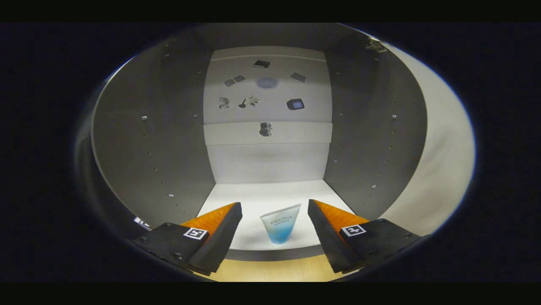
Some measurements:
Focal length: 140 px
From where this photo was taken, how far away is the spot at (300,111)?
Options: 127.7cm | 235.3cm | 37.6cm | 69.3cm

37.6cm

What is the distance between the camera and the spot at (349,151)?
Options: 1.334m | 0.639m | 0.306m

0.306m

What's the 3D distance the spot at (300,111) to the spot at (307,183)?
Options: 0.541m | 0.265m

0.265m

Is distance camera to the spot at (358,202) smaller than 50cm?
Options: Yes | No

Yes

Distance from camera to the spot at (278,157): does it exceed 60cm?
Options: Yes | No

No

